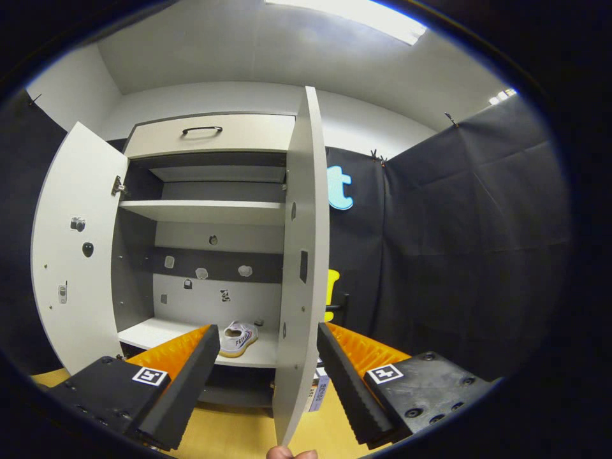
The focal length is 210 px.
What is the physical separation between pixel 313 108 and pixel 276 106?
50.91 inches

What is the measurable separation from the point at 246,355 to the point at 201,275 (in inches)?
14.92

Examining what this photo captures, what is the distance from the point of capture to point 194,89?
1045 mm

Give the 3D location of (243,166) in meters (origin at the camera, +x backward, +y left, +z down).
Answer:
(-0.571, 0.183, -0.221)

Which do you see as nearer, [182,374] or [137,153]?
[182,374]

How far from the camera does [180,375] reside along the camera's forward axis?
59 millimetres

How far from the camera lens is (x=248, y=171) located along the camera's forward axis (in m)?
0.621

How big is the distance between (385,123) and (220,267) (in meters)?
1.721

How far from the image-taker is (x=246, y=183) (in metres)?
0.735

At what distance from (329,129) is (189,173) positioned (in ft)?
3.342

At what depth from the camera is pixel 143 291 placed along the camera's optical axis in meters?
0.515

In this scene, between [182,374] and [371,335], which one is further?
[371,335]

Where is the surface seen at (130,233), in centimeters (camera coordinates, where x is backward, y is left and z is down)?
(-45.2, 52.9, 1.1)

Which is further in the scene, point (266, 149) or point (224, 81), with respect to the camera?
point (224, 81)

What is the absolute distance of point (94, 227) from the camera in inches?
10.91

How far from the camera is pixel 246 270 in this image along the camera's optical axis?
69.8 cm

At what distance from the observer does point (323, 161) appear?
0.218 m

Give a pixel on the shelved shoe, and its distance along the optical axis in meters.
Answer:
(238, 337), 0.438 meters
